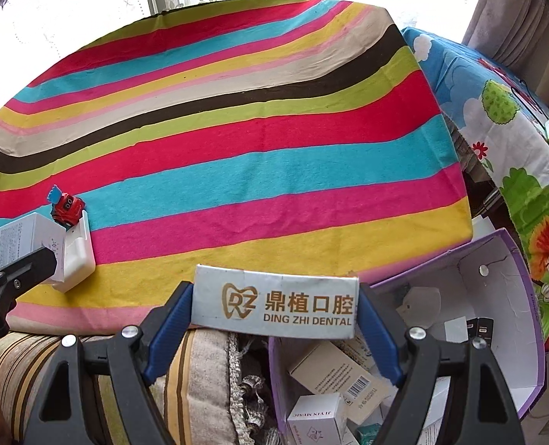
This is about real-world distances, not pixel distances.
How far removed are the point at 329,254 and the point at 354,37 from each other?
35.3 cm

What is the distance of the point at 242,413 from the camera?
0.126 metres

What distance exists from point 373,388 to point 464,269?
9.11 inches

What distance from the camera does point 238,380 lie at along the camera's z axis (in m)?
0.149

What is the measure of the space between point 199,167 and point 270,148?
0.274 ft

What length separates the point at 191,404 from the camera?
110 mm

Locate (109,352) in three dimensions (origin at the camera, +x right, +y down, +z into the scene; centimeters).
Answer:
(-5.6, 4.4, 5.7)

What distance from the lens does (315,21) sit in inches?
13.77

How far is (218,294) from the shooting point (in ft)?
0.351

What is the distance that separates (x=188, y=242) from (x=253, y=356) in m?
0.117

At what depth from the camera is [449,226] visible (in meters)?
0.208

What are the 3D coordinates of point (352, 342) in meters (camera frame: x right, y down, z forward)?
(0.082, 0.128, 0.222)

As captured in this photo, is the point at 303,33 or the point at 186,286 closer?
the point at 186,286

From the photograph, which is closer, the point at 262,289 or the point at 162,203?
the point at 262,289

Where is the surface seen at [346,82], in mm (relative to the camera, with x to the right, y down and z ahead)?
(110, -215, 308)

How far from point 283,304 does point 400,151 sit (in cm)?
25.4

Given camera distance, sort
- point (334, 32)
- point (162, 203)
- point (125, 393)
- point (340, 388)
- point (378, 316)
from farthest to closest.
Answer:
point (334, 32)
point (162, 203)
point (340, 388)
point (378, 316)
point (125, 393)

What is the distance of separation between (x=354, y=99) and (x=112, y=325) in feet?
1.326

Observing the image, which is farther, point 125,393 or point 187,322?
point 187,322

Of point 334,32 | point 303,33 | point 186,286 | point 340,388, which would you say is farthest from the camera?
point 303,33

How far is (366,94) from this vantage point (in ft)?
0.956

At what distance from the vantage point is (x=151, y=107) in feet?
1.090

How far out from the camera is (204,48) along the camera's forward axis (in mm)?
403
